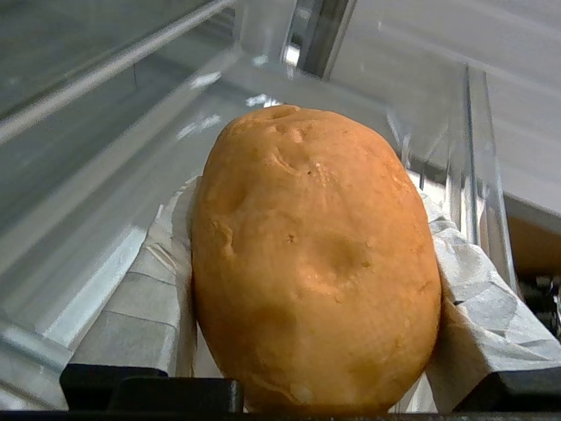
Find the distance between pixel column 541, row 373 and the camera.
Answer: 0.071 meters
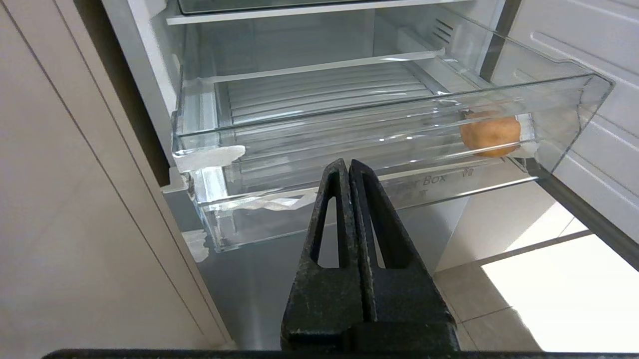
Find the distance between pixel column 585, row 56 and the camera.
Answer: 0.333 meters
